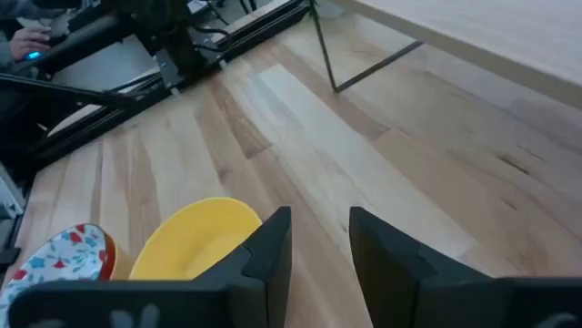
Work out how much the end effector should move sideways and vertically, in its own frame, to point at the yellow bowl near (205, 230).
The gripper should go 0.094 meters left and 0.101 meters down.
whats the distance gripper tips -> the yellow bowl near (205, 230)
0.202 meters away.
